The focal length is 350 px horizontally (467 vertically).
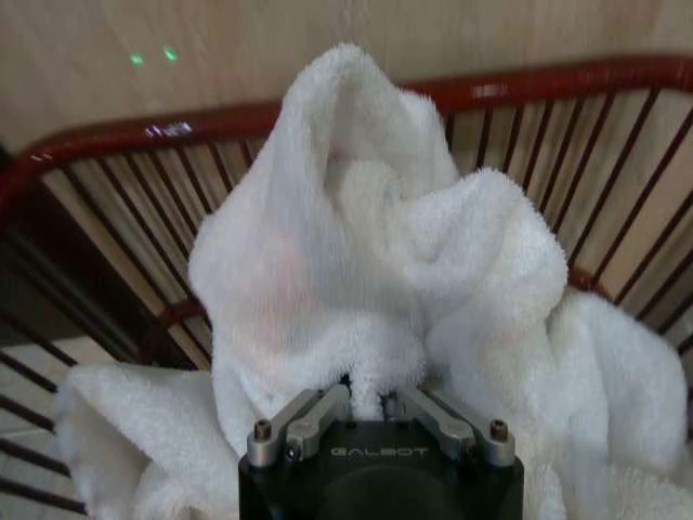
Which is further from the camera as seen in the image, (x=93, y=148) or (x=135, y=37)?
(x=93, y=148)

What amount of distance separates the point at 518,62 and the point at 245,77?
0.512 ft

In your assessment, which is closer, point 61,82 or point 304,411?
point 304,411

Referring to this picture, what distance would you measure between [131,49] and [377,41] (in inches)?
5.29

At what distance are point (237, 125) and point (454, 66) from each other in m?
0.126

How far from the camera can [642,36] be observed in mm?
189

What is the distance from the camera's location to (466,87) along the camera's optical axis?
0.190 metres

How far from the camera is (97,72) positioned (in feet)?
0.632

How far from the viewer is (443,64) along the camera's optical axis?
19.7 cm

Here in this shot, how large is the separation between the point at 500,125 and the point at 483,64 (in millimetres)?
29

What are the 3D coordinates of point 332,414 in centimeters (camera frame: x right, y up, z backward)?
(-0.8, -4.9, -15.2)

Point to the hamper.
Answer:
(119, 207)

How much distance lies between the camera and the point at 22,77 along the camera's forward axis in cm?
19.3

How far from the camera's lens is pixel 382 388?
0.582 ft

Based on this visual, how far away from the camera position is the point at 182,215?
0.241 m

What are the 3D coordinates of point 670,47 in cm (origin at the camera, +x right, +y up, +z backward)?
(17.6, 9.0, -19.0)

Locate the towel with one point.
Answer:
[378,282]

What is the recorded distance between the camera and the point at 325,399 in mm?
159

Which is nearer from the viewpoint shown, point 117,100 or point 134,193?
point 117,100
